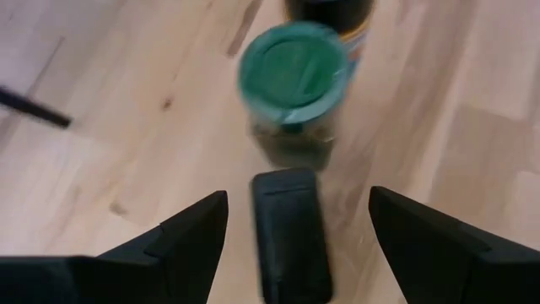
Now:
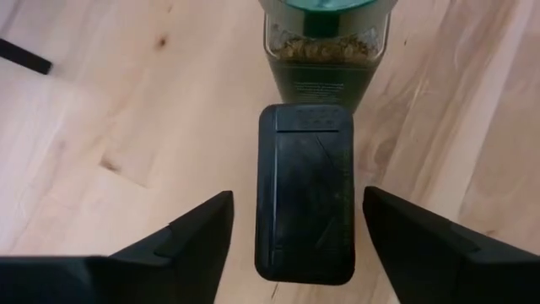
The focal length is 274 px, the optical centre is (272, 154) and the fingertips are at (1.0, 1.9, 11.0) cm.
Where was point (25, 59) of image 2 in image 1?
[50, 116]
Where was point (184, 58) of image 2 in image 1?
[185, 118]
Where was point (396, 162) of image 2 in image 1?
[362, 206]
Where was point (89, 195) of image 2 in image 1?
[99, 236]
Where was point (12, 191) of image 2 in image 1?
[30, 230]
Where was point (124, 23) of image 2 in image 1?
[136, 86]
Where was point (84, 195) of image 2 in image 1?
[95, 236]
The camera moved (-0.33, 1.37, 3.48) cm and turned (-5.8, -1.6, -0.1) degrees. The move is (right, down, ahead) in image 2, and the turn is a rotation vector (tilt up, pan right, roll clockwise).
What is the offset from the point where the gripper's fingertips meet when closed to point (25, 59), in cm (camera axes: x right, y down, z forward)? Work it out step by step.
Same point in image 1: (50, 116)
Lens distortion: small
Corrected for the turn = (50, 116) rotated by (5.8, 1.6, 0.1) degrees = (58, 88)
Shift in x = 58 − 25 = 33 px
Pixels from centre = 58 − 272 = -214 px
Depth = (focal length × move right − pixels from centre × move ahead) ÷ shift = (274 × (-0.33) − (-214) × 3.48) ÷ 33 = (-90.42 − (-744.72)) ÷ 33 = 654.3 ÷ 33 = 19.8 cm
Right of the camera ≈ -18.0 cm
Down from the camera ≈ -7.0 cm
Offset = (right, down, depth) − fingertips = (-18.0, -7.0, 19.8) − (1.0, 1.9, 11.0) = (-19.0, -8.9, 8.8) cm
Would the fingertips close on that exact spot? no
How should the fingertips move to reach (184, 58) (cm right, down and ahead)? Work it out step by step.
Same point in image 1: (185, 118)
Lens distortion: small
Corrected for the turn = (185, 118) rotated by (5.8, 1.6, 0.1) degrees = (192, 90)
Shift in y = 90 − 58 = 32 px
Pixels from centre = 90 − 154 = -64 px
Depth = (focal length × move down − pixels from centre × move ahead) ÷ shift = (274 × 1.37 − (-64) × 3.48) ÷ 32 = (375.38 − (-222.72)) ÷ 32 = 598.1 ÷ 32 = 18.7 cm
Right of the camera = (x − centre x) × depth ÷ focal length = (184 − 272) × 18.7 ÷ 274 = -6.0 cm
Down from the camera = (y − centre y) × depth ÷ focal length = (58 − 154) × 18.7 ÷ 274 = -6.6 cm
Offset = (right, down, depth) − fingertips = (-6.0, -6.6, 18.7) − (1.0, 1.9, 11.0) = (-7.0, -8.5, 7.7) cm
Would the fingertips close on that exact spot? no
